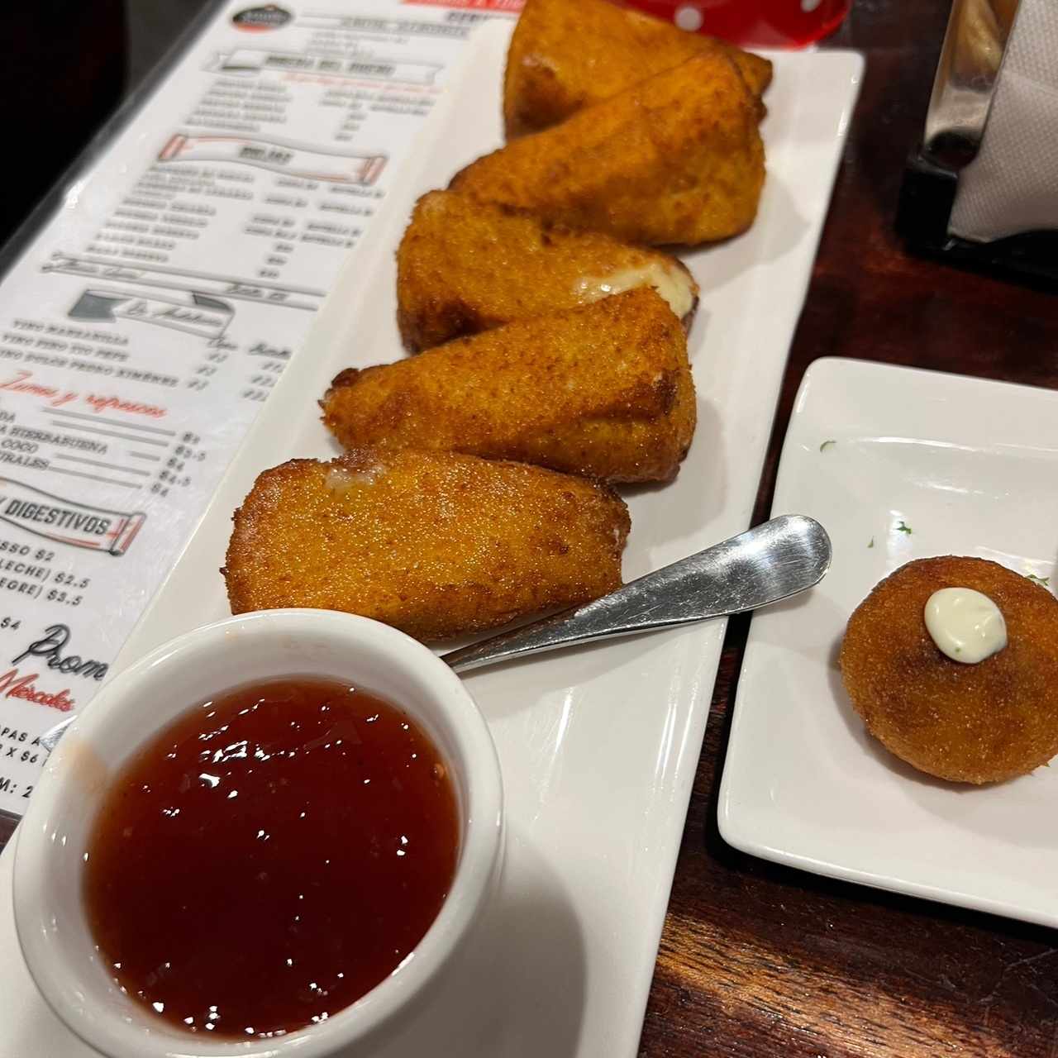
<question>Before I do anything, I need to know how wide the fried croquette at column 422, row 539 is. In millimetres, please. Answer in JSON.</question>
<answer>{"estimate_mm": 33}</answer>
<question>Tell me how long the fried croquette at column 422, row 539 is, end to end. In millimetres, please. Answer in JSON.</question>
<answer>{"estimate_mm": 69}</answer>
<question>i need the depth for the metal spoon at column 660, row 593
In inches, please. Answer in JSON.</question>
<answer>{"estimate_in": 9.8}</answer>
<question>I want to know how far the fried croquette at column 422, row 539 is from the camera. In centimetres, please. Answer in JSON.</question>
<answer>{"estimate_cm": 25.1}</answer>
